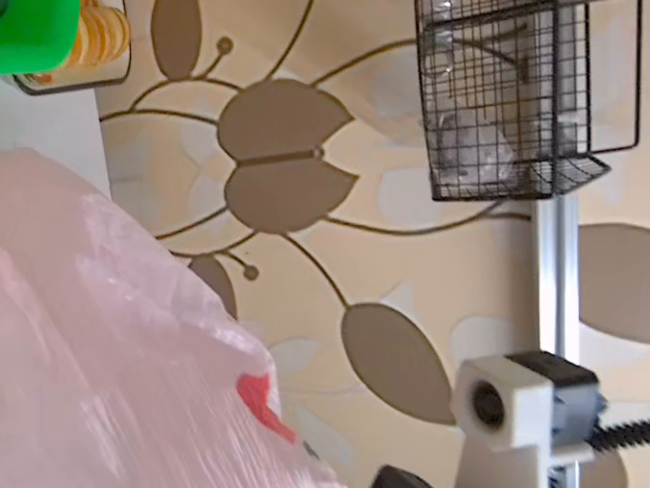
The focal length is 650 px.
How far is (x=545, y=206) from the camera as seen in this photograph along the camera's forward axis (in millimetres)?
669

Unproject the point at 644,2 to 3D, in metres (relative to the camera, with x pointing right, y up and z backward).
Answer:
(0.235, 0.179, -0.649)

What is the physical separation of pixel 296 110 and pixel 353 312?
0.688 feet

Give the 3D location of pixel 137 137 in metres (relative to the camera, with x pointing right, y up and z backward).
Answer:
(-0.212, 0.116, -0.722)

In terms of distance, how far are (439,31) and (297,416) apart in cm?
42.8

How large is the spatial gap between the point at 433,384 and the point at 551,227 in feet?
0.62

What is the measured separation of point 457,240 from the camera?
714 mm

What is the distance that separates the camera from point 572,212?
0.67 meters

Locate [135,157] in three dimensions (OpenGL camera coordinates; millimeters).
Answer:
(-217, 95, -728)

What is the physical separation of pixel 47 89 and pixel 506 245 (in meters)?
0.45

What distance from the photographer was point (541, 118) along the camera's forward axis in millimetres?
647

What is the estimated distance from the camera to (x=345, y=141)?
2.309 feet

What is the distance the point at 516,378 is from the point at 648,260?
1.399 feet

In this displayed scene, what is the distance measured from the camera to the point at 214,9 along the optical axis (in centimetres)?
68.6

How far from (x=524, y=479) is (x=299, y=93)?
18.10 inches

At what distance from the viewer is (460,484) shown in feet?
1.14

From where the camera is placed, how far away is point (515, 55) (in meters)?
0.65

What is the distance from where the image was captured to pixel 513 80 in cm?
64.7
